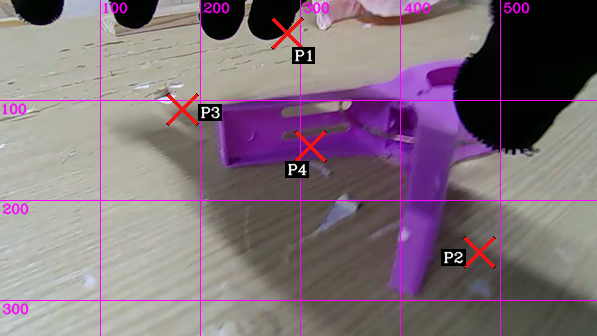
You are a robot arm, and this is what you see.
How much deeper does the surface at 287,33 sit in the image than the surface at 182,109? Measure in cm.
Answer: 16.9 centimetres
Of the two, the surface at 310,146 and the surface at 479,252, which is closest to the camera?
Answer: the surface at 479,252
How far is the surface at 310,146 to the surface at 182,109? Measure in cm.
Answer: 9.3 centimetres
